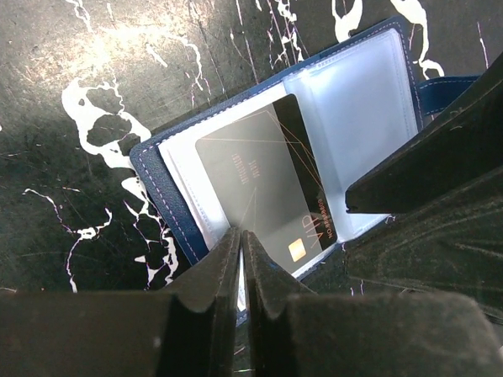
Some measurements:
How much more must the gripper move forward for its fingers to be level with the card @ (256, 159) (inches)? ~1.1 in
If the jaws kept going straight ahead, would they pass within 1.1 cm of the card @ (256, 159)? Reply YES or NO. NO
